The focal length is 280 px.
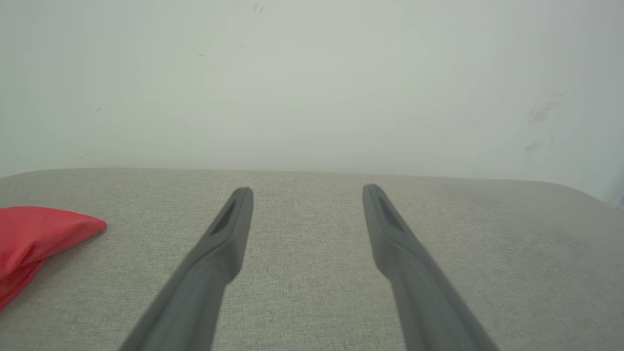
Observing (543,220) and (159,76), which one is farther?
(159,76)

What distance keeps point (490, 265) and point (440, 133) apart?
45.0 cm

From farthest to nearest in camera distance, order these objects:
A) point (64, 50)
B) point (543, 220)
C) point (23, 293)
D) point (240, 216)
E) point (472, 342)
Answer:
point (64, 50) > point (543, 220) > point (23, 293) > point (240, 216) > point (472, 342)

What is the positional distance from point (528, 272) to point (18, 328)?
1.542 ft

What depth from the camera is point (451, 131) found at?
26.85 inches

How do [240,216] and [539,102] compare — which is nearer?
[240,216]

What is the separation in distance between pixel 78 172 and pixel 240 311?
1.244 ft

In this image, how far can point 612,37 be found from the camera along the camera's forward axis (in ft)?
2.058

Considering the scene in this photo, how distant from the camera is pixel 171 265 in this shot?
10.29 inches

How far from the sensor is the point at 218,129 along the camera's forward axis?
605 mm

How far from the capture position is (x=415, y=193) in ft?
1.424

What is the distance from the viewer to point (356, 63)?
58.0cm

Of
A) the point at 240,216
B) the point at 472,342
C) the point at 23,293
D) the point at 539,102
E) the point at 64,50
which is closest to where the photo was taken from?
the point at 472,342

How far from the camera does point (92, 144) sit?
1.927 feet

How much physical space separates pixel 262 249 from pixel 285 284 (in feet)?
0.165

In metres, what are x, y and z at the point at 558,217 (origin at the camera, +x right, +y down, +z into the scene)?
(0.392, 0.067, 0.417)

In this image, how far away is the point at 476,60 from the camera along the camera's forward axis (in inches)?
24.05

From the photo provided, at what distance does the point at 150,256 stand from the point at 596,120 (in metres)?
1.097

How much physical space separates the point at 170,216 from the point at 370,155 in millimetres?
482

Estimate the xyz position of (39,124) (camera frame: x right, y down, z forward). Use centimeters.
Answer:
(-55.6, -10.5, 55.5)

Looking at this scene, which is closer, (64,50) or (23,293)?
(23,293)

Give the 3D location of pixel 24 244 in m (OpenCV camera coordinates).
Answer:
(-0.227, 0.055, 0.213)

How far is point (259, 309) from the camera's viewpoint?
229 millimetres
